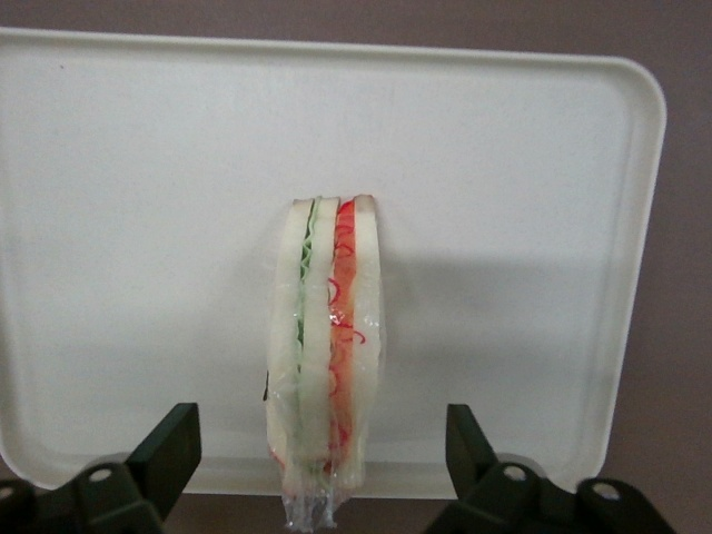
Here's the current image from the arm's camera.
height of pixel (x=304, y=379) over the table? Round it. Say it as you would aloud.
seven centimetres
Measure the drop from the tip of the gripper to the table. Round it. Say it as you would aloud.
ten centimetres
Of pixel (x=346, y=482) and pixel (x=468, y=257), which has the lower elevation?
pixel (x=468, y=257)
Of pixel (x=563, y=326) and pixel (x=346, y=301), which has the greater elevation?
pixel (x=346, y=301)
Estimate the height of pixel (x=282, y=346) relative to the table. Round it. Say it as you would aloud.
seven centimetres
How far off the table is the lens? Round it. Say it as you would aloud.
twenty-four centimetres
